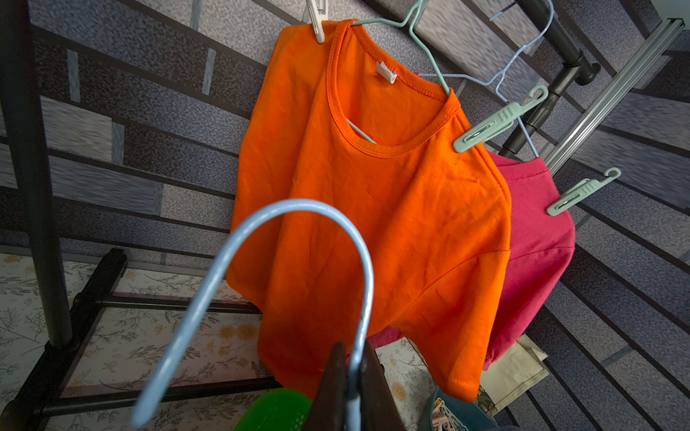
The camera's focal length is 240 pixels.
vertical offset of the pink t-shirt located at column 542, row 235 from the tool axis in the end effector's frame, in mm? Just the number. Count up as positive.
-85
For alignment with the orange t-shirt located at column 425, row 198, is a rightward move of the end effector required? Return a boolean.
True
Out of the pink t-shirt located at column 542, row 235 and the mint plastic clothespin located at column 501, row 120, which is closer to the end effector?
mint plastic clothespin
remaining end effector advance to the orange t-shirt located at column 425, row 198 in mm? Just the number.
170
